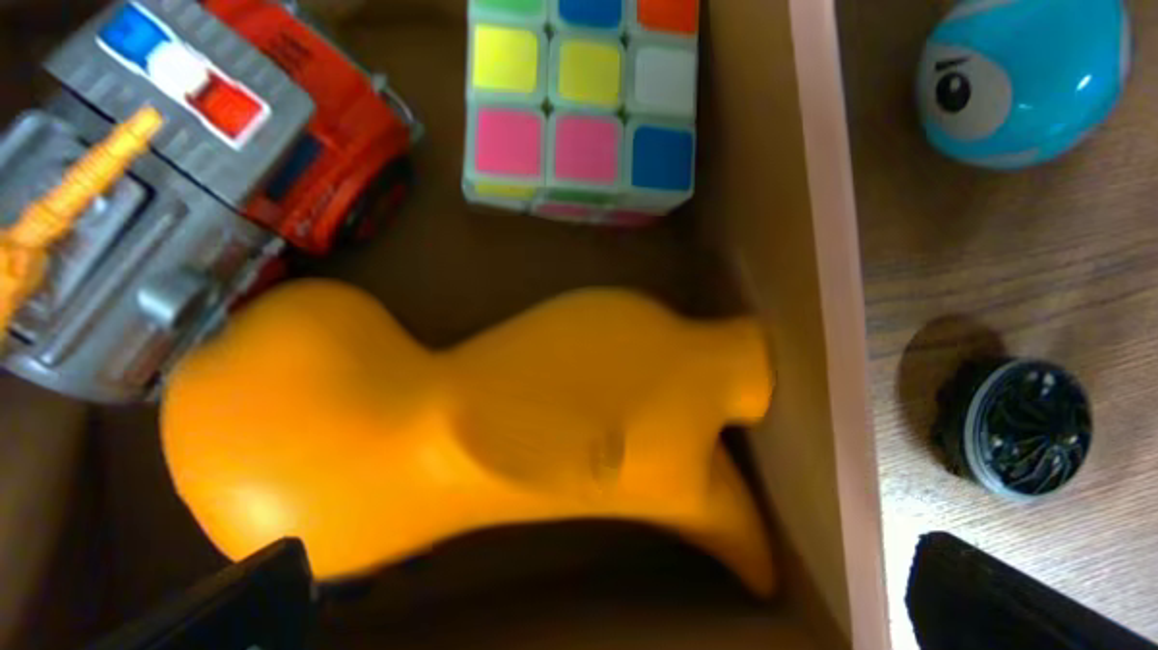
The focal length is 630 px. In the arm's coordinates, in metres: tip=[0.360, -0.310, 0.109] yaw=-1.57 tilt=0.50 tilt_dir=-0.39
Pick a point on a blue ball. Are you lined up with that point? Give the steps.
Blue ball: at (1027, 58)
Spot straight below the gripper: (573, 499)
Error right in the image: about 0.139 m
Error up in the image: about 0.123 m
Image right, in the arm's axes = (cos(yaw), sin(yaw)) = (cos(-1.57), sin(-1.57)) = (0.001, -1.000)
Image up, in the arm's axes = (-sin(yaw), cos(yaw)) = (1.000, 0.001)
Move = error right * image right + error up * image up = 0.139 * (0.001, -1.000) + 0.123 * (1.000, 0.001) = (0.123, -0.139) m
Target = tip + move = (0.360, -0.310) + (0.123, -0.139) = (0.483, -0.449) m
Distance to move = sqrt(0.123^2 + (-0.139)^2) = 0.186 m
Lined up (within 0.02 m)? 0.186 >= 0.02, so no
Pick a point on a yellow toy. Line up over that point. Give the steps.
Yellow toy: at (361, 444)
Spot straight below the gripper: (573, 499)
Error right in the image: about -0.045 m
Error up in the image: about 0.013 m
Image right, in the arm's axes = (cos(yaw), sin(yaw)) = (cos(-1.57), sin(-1.57)) = (0.001, -1.000)
Image up, in the arm's axes = (-sin(yaw), cos(yaw)) = (1.000, 0.001)
Move = error right * image right + error up * image up = -0.045 * (0.001, -1.000) + 0.013 * (1.000, 0.001) = (0.013, 0.045) m
Target = tip + move = (0.360, -0.310) + (0.013, 0.045) = (0.373, -0.265) m
Distance to move = sqrt(0.013^2 + 0.045^2) = 0.047 m
Lined up to begin with (within 0.02 m)? 0.047 >= 0.02, so no
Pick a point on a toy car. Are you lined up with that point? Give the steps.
Toy car: at (273, 166)
Spot straight below the gripper: (573, 499)
Error right in the image: about -0.063 m
Error up in the image: about 0.072 m
Image right, in the arm's axes = (cos(yaw), sin(yaw)) = (cos(-1.57), sin(-1.57)) = (0.001, -1.000)
Image up, in the arm's axes = (-sin(yaw), cos(yaw)) = (1.000, 0.001)
Move = error right * image right + error up * image up = -0.063 * (0.001, -1.000) + 0.072 * (1.000, 0.001) = (0.072, 0.063) m
Target = tip + move = (0.360, -0.310) + (0.072, 0.063) = (0.432, -0.247) m
Distance to move = sqrt(0.072^2 + 0.063^2) = 0.096 m
Lined up (within 0.02 m)? 0.096 >= 0.02, so no
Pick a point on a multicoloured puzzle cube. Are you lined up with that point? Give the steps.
Multicoloured puzzle cube: at (581, 64)
Spot straight below the gripper: (573, 499)
Error right in the image: about 0.003 m
Error up in the image: about 0.103 m
Image right, in the arm's axes = (cos(yaw), sin(yaw)) = (cos(-1.57), sin(-1.57)) = (0.001, -1.000)
Image up, in the arm's axes = (-sin(yaw), cos(yaw)) = (1.000, 0.001)
Move = error right * image right + error up * image up = 0.003 * (0.001, -1.000) + 0.103 * (1.000, 0.001) = (0.103, -0.003) m
Target = tip + move = (0.360, -0.310) + (0.103, -0.003) = (0.463, -0.313) m
Distance to move = sqrt(0.103^2 + (-0.003)^2) = 0.103 m
Lined up (within 0.02 m)? 0.103 >= 0.02, so no
